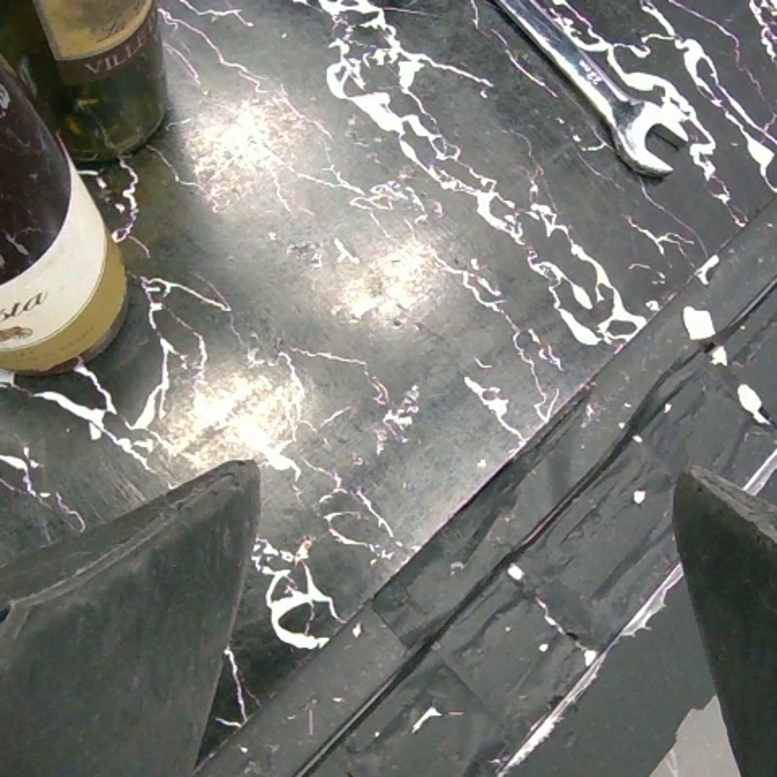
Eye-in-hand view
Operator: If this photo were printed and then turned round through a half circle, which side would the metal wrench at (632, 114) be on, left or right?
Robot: Left.
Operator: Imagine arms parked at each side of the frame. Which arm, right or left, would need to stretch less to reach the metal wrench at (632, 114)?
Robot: Right.
